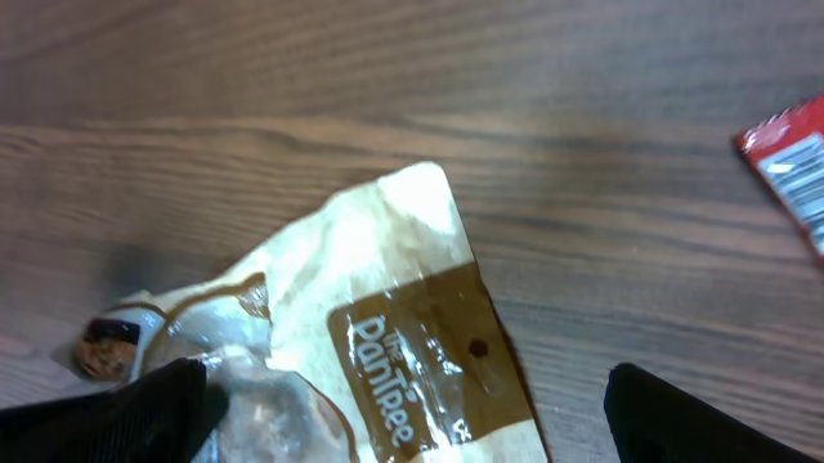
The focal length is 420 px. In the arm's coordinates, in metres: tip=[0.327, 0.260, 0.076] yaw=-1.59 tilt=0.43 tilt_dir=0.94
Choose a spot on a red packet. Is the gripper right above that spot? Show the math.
Red packet: pixel (782, 145)
Going straight down, the gripper lands at: (480, 279)
Gap right in the picture ≈ 0.092 m
Gap up in the picture ≈ 0.054 m
Picture right, in the arm's axes = (cos(yaw), sin(yaw)) = (cos(-1.59), sin(-1.59)) = (-0.019, -1.000)
Picture up, in the arm's axes = (-sin(yaw), cos(yaw)) = (1.000, -0.019)
Move = gap right × picture right + gap up × picture up = 0.092 × (-0.019, -1.000) + 0.054 × (1.000, -0.019) = (0.052, -0.093) m
Goal = tip + move = (0.327, 0.260) + (0.052, -0.093) = (0.379, 0.167) m
Distance to move = √(0.052² + (-0.093)²) = 0.107 m
Lined up (within 0.02 m)? 0.107 ≥ 0.02, so no
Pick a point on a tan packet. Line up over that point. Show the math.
Tan packet: pixel (374, 320)
Going straight down, the gripper lands at: (480, 279)
Gap right in the picture ≈ -0.046 m
Gap up in the picture ≈ -0.023 m
Picture right, in the arm's axes = (cos(yaw), sin(yaw)) = (cos(-1.59), sin(-1.59)) = (-0.019, -1.000)
Picture up, in the arm's axes = (-sin(yaw), cos(yaw)) = (1.000, -0.019)
Move = gap right × picture right + gap up × picture up = -0.046 × (-0.019, -1.000) + (-0.023) × (1.000, -0.019) = (-0.022, 0.046) m
Goal = tip + move = (0.327, 0.260) + (-0.022, 0.046) = (0.305, 0.306) m
Distance to move = √((-0.022)² + 0.046²) = 0.051 m
Lined up before the move (within 0.02 m)? 0.051 ≥ 0.02, so no
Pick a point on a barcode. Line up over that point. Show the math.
Barcode: pixel (791, 169)
Going straight down, the gripper lands at: (480, 279)
Gap right in the picture ≈ 0.095 m
Gap up in the picture ≈ 0.047 m
Picture right, in the arm's axes = (cos(yaw), sin(yaw)) = (cos(-1.59), sin(-1.59)) = (-0.019, -1.000)
Picture up, in the arm's axes = (-sin(yaw), cos(yaw)) = (1.000, -0.019)
Move = gap right × picture right + gap up × picture up = 0.095 × (-0.019, -1.000) + 0.047 × (1.000, -0.019) = (0.045, -0.096) m
Goal = tip + move = (0.327, 0.260) + (0.045, -0.096) = (0.372, 0.164) m
Distance to move = √(0.045² + (-0.096)²) = 0.106 m
Lined up before the move (within 0.02 m)? 0.106 ≥ 0.02, so no
